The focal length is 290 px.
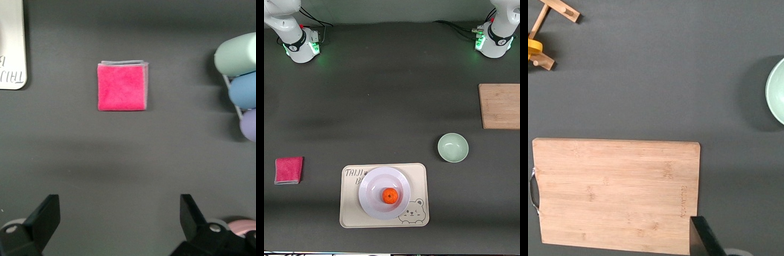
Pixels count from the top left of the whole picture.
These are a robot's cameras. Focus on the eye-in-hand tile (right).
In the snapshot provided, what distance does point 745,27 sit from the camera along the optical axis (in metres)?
0.511

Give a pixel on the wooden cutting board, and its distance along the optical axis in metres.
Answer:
(616, 194), 0.576 metres

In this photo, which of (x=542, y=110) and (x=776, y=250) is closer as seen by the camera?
(x=542, y=110)

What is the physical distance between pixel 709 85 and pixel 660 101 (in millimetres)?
94

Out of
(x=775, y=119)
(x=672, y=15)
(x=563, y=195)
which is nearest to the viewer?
(x=672, y=15)

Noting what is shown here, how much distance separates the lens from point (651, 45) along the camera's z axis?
521 mm

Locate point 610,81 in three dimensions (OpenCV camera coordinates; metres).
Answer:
(-0.087, -0.088, 0.538)

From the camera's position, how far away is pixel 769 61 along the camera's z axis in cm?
52.2

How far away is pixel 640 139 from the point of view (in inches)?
22.08

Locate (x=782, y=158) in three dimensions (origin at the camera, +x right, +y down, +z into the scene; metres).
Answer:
(0.232, 0.057, 0.561)

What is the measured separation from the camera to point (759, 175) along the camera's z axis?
1.871 feet

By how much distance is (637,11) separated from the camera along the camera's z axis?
509 millimetres

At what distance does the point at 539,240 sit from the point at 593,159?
0.790ft

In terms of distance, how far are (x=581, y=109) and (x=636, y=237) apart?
28.6 cm

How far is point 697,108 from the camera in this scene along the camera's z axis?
21.45 inches

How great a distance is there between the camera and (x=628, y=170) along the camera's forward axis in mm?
563

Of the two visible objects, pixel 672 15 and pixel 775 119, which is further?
pixel 775 119

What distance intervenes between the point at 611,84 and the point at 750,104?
256 millimetres
